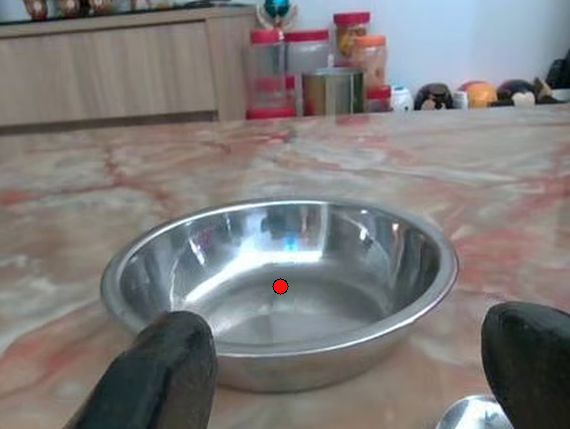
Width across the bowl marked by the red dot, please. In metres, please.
0.156 m

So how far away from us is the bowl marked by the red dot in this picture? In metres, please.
0.313 m

